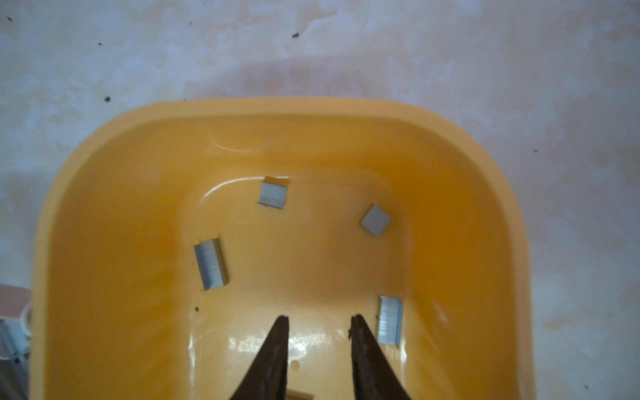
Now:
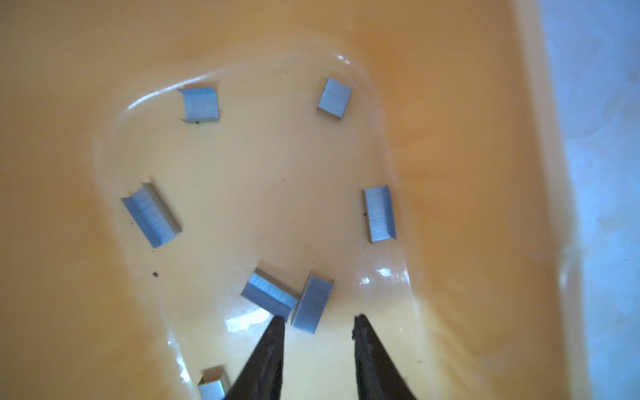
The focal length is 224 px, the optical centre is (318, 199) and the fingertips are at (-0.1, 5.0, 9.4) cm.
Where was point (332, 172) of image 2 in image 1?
[359, 275]
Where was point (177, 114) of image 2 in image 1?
[254, 196]
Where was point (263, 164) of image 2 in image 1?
[307, 253]
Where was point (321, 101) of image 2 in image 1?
[364, 220]
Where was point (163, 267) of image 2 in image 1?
[204, 306]
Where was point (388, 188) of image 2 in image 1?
[401, 301]
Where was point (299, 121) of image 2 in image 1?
[343, 229]
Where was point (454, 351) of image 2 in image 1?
out of view
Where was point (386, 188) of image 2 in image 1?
[399, 301]
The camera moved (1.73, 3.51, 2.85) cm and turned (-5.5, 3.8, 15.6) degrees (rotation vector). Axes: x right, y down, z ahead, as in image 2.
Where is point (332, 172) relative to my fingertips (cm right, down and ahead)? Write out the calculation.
Same point in image 1: (359, 275)
Lens distortion: small, but non-square pixels can throw off triangulation
Depth ≈ 11.2 cm
Right of the camera = (x - centre x) * depth / focal length = (332 - 318) * 11.2 / 224 = 0.7 cm
Down from the camera = (y - centre y) * depth / focal length = (172 - 199) * 11.2 / 224 = -1.3 cm
From the fingertips = (right, down, depth) - fingertips = (0.7, -1.3, 11.2) - (-0.1, 5.0, 9.4) = (0.8, -6.3, 1.8) cm
Would closing now pinch that exact spot? no
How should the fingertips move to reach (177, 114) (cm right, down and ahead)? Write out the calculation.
Same point in image 1: (254, 196)
Lens distortion: small
With the camera's turn undone = (254, 196) rotated by (5.5, -3.8, -15.6) degrees = (236, 194)
Disparity in y = 194 - 114 = 80 px
Pixels from centre = 194 - 199 = -5 px
Depth = (focal length * move down - pixels from centre * move ahead) / disparity = (224 * 3.51 - (-5) * 2.85) / 80 = (786.24 - (-14.25)) / 80 = 800.49 / 80 = 10.0 cm
Right of the camera ≈ -6.3 cm
Down from the camera ≈ -3.6 cm
From the fingertips = (right, down, depth) - fingertips = (-6.3, -3.6, 10.0) - (-0.1, 5.0, 9.4) = (-6.2, -8.6, 0.6) cm
Would closing now pinch that exact spot? no
